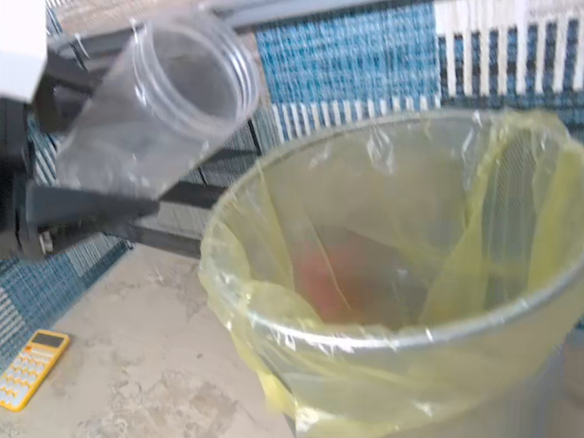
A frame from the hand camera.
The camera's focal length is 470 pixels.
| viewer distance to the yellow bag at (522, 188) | 41.4cm |
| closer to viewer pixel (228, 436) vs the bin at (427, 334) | the bin at (427, 334) |
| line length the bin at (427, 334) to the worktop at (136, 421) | 47.3cm |
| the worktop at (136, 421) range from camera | 59.2cm |
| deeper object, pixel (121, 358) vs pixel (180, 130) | pixel (121, 358) |
